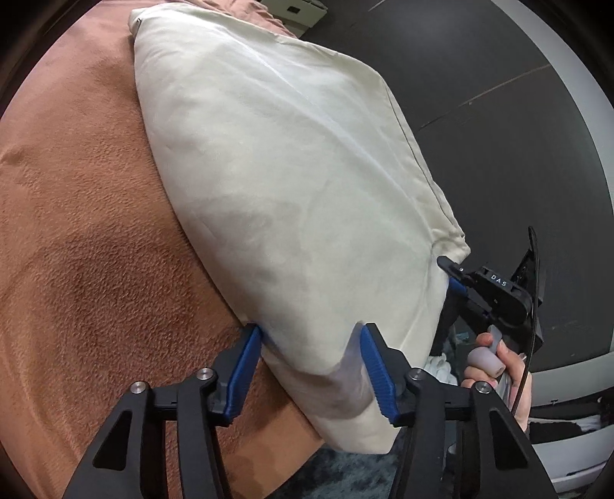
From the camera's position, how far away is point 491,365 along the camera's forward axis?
20.7cm

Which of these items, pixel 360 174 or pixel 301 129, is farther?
pixel 360 174

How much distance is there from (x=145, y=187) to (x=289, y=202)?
0.076 meters

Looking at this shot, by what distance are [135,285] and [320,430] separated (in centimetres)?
13.1

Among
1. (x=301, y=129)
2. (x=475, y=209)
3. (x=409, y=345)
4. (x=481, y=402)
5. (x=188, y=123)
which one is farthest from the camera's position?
(x=475, y=209)

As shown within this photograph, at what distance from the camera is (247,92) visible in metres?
0.108

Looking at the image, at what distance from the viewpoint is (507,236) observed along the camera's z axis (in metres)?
0.821

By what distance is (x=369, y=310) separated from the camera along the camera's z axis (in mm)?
137

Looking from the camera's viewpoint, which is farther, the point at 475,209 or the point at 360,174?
the point at 475,209

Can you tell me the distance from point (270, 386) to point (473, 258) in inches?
48.56

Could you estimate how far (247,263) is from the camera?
0.101 metres

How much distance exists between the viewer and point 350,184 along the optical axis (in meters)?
0.152

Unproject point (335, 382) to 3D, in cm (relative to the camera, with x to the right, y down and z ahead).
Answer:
(1.4, 5.9, 10.9)

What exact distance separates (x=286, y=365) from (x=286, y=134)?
0.127m

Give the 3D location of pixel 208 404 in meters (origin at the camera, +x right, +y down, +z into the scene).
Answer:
(-0.033, 0.046, 0.063)

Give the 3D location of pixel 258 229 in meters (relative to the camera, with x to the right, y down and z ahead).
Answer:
(-0.022, -0.016, 0.100)

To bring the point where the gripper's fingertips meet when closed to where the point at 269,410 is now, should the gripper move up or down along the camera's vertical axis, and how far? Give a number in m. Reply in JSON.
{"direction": "down", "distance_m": 0.043}

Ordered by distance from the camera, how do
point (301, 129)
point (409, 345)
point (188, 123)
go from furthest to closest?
1. point (409, 345)
2. point (301, 129)
3. point (188, 123)

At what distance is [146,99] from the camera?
86mm

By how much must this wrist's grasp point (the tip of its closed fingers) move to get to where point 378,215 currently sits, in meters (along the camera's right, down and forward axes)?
(0.053, -0.074, 0.039)

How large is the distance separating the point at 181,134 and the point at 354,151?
0.418ft

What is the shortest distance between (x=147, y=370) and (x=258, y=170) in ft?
0.340

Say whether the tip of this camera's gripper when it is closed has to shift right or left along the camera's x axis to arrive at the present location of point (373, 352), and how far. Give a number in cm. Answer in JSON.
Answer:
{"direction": "right", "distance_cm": 2.9}

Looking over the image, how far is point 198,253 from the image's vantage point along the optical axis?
0.355 ft

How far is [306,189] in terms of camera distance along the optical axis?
0.394 feet

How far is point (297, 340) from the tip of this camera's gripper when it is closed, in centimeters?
2.4
